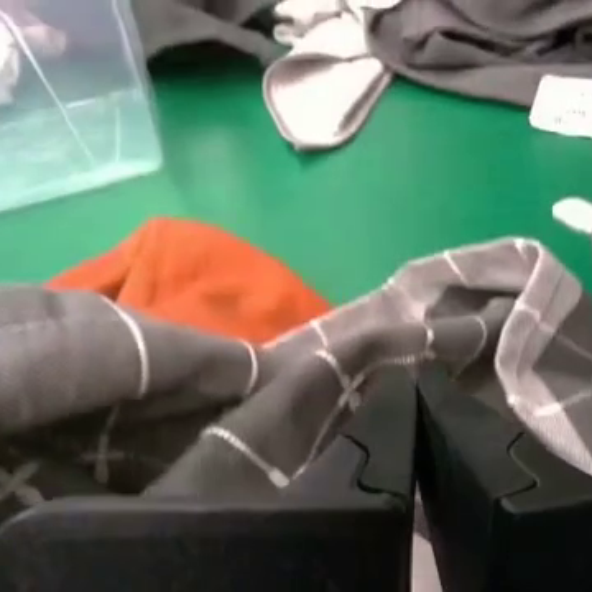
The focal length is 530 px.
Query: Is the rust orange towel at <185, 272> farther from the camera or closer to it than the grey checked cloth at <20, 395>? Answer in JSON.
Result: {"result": "farther"}
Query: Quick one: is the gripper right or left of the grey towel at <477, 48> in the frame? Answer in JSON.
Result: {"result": "left"}
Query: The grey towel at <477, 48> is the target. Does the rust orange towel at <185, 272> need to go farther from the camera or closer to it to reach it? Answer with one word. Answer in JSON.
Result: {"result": "farther"}
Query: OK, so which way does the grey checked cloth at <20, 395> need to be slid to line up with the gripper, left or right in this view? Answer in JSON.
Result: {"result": "right"}
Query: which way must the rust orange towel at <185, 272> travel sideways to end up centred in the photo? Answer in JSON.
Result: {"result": "right"}
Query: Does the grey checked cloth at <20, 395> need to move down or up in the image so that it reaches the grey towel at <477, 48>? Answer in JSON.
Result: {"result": "up"}
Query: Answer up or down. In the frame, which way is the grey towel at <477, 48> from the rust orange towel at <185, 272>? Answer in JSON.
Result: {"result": "up"}
